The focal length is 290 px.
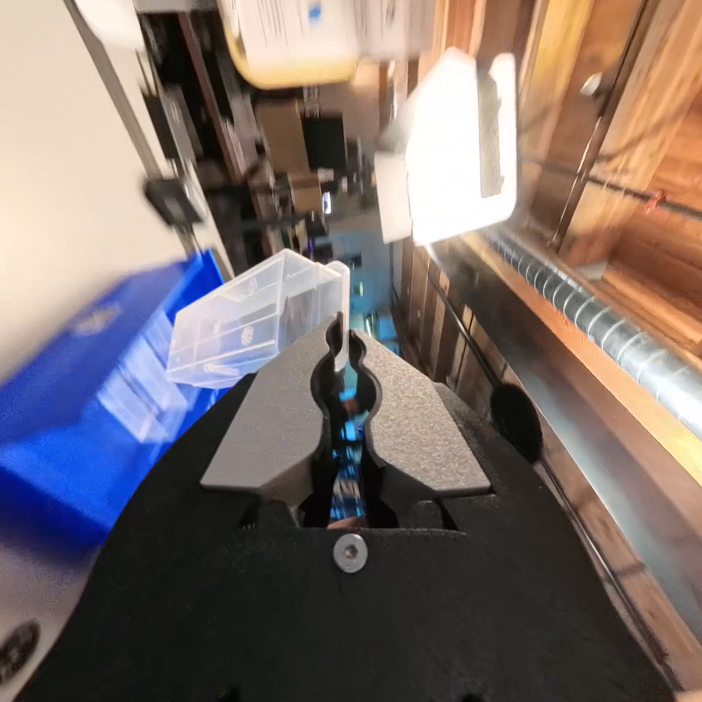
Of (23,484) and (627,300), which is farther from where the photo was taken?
(627,300)

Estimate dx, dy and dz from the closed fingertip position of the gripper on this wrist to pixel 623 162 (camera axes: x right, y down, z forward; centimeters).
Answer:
(188.8, -129.1, 188.3)

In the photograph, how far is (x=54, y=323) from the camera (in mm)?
272

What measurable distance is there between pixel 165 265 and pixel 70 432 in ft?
0.668

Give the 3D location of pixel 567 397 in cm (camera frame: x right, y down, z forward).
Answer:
(149.8, 32.5, 204.0)

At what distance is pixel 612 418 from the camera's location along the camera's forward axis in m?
1.915

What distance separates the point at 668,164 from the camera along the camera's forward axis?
200.8 centimetres

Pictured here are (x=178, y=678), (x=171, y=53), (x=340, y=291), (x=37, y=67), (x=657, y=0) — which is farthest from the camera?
(x=657, y=0)

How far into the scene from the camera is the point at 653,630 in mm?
2455

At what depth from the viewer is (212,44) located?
1.289m

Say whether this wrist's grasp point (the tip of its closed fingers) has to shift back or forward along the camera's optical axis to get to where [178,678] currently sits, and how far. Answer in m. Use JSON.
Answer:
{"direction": "back", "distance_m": 0.115}

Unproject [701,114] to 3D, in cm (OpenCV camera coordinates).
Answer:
(214.8, -144.7, 180.6)

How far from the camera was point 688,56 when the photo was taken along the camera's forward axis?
66.60 inches

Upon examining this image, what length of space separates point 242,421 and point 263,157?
211.3cm

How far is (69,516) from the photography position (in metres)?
0.220

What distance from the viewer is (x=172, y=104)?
49.7 cm

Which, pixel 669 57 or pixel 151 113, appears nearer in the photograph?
pixel 151 113

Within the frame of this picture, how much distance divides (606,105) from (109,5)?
11.274ft

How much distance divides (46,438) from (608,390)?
2.669m

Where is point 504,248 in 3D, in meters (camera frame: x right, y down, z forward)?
(1.374, -0.915, 2.638)

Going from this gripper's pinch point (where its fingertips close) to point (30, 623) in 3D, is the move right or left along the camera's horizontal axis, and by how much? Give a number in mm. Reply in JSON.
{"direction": "left", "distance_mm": 243}

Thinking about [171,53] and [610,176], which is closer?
[171,53]

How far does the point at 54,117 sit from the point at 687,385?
7.031 feet

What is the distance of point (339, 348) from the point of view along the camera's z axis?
130 mm

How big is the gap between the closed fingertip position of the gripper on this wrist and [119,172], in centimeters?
43.9

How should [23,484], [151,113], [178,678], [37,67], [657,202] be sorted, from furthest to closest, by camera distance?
[657,202]
[151,113]
[37,67]
[23,484]
[178,678]

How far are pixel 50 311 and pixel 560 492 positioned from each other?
416.7 centimetres
